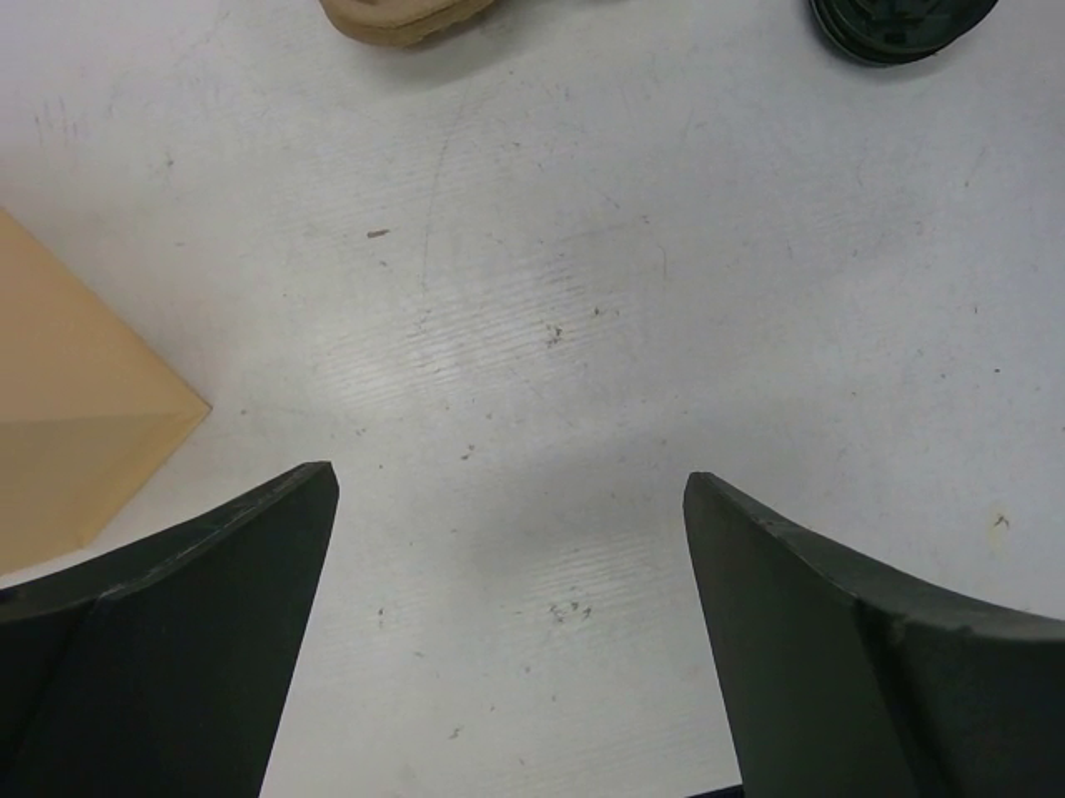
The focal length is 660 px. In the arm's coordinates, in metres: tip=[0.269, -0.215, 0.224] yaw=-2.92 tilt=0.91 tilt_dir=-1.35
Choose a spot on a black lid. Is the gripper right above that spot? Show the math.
Black lid: pixel (882, 32)
Spot straight below the gripper: (525, 447)
Offset right in the picture ~ 0.186 m
Offset up in the picture ~ 0.217 m
Picture right, in the arm's axes = (cos(yaw), sin(yaw)) = (cos(-2.92), sin(-2.92)) = (-0.976, -0.220)
Picture up, in the arm's axes = (-sin(yaw), cos(yaw)) = (0.220, -0.976)
Move = offset right * picture right + offset up * picture up = 0.186 * (-0.976, -0.220) + 0.217 * (0.220, -0.976) = (-0.134, -0.253) m
New position = tip + move = (0.269, -0.215) + (-0.134, -0.253) = (0.135, -0.468) m
Length of the move = sqrt((-0.134)**2 + (-0.253)**2) = 0.286 m
Lined up (within 0.02 m)? 0.286 >= 0.02, so no
